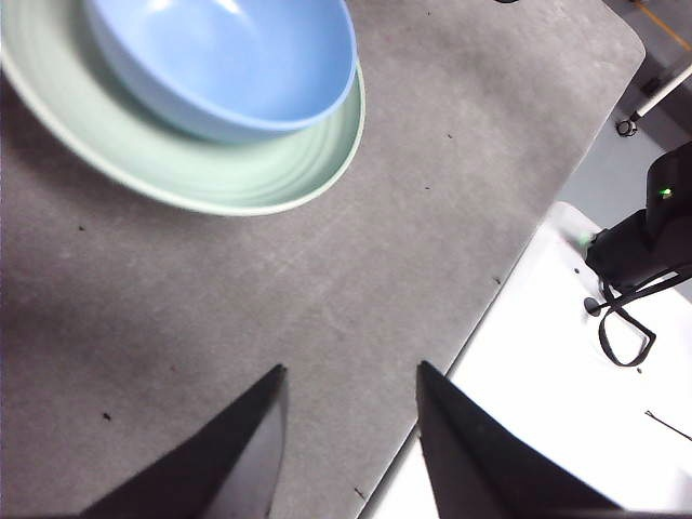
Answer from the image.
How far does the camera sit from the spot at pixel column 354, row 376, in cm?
34.8 cm or so.
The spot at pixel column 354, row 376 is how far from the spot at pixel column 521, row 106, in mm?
Somewhere around 403 mm.
